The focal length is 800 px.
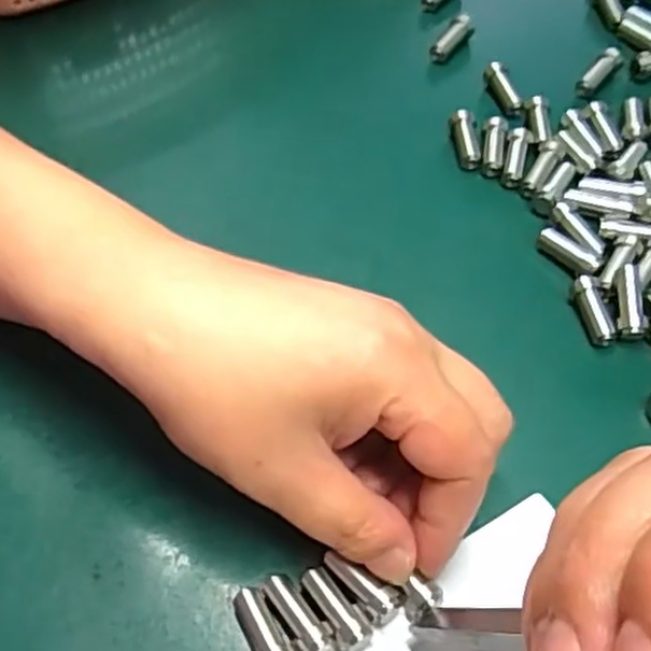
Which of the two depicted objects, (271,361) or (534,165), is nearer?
(271,361)

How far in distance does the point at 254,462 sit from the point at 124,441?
7.4 cm

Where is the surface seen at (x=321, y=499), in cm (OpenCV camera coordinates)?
(-0.1, 4.8, 21.6)

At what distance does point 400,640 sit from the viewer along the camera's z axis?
23.2 cm

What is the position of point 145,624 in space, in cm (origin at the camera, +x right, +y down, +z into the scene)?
(-5.4, 8.9, 23.4)

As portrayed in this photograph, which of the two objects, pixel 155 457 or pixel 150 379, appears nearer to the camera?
pixel 150 379

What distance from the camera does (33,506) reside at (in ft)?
0.840

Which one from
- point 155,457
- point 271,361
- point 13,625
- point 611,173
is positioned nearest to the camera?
point 271,361

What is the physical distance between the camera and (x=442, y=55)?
39.1 centimetres

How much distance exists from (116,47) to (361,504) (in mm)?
298

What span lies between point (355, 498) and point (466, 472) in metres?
0.032

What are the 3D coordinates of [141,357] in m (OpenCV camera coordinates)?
(-0.048, 0.009, 0.210)

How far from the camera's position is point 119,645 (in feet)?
0.756

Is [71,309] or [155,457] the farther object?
[155,457]

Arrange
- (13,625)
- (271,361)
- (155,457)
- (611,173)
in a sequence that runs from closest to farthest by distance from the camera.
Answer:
(271,361) → (13,625) → (155,457) → (611,173)

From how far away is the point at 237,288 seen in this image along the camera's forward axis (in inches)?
8.60

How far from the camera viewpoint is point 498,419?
0.779ft

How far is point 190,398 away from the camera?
208mm

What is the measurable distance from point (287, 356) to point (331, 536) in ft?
0.181

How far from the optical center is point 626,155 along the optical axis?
0.347 metres

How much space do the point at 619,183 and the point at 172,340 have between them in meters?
0.215

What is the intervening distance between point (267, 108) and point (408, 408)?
0.278 meters

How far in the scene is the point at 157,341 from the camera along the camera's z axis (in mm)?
207
